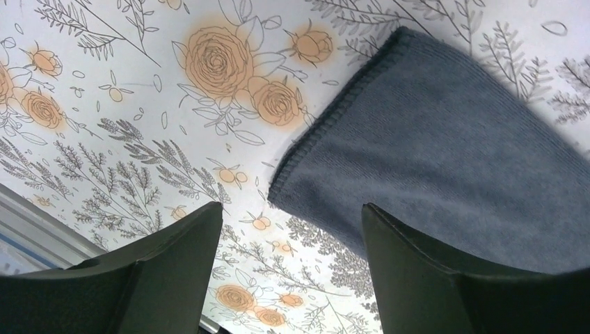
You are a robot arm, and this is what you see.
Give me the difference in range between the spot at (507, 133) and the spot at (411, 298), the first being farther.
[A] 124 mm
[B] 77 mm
[B]
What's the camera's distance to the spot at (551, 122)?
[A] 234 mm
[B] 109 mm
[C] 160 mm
[C]
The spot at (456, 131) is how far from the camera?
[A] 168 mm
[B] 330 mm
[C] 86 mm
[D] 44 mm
[A]
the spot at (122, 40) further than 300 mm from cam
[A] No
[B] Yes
[A]
